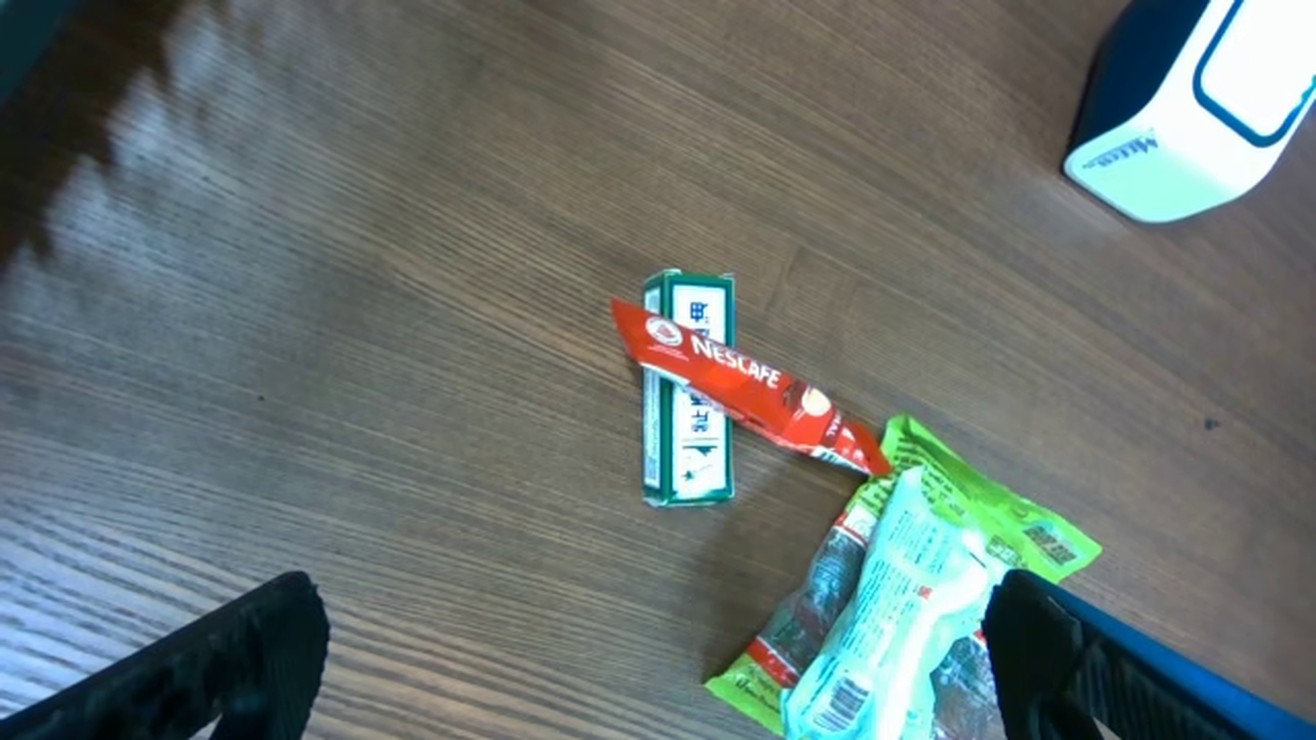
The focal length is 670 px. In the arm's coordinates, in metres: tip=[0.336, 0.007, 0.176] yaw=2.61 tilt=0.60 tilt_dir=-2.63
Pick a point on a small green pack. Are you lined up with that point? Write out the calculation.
Small green pack: pixel (689, 447)
Spot straight below the gripper: (507, 477)
Offset right in the image ~ 0.070 m
Offset up in the image ~ 0.013 m
Image right, in the arm's axes = (cos(yaw), sin(yaw)) = (cos(2.61), sin(2.61)) = (-0.862, 0.507)
Image up, in the arm's axes = (-sin(yaw), cos(yaw)) = (-0.507, -0.862)
Move = offset right * image right + offset up * image up = 0.070 * (-0.862, 0.507) + 0.013 * (-0.507, -0.862) = (-0.067, 0.024) m
Goal = tip + move = (0.336, 0.007) + (-0.067, 0.024) = (0.269, 0.031) m
Distance to move = sqrt((-0.067)**2 + 0.024**2) = 0.071 m
Lined up (within 0.02 m)? 0.071 >= 0.02, so no
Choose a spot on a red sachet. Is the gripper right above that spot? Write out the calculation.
Red sachet: pixel (743, 385)
Spot straight below the gripper: (507, 477)
Offset right in the image ~ 0.092 m
Offset up in the image ~ 0.039 m
Image right, in the arm's axes = (cos(yaw), sin(yaw)) = (cos(2.61), sin(2.61)) = (-0.862, 0.507)
Image up, in the arm's axes = (-sin(yaw), cos(yaw)) = (-0.507, -0.862)
Move = offset right * image right + offset up * image up = 0.092 * (-0.862, 0.507) + 0.039 * (-0.507, -0.862) = (-0.099, 0.013) m
Goal = tip + move = (0.336, 0.007) + (-0.099, 0.013) = (0.237, 0.020) m
Distance to move = sqrt((-0.099)**2 + 0.013**2) = 0.100 m
Lined up (within 0.02 m)? 0.100 >= 0.02, so no
